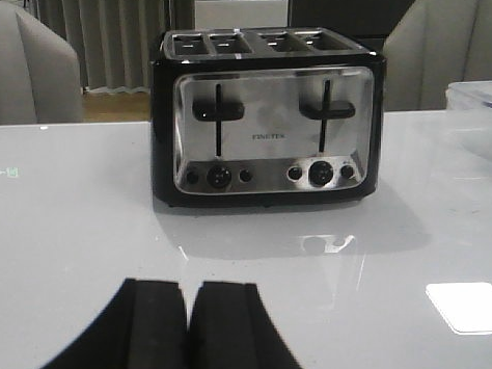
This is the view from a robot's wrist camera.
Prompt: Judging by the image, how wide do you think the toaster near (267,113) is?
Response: 249 millimeters.

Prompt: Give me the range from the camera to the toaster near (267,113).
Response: 548 millimeters.

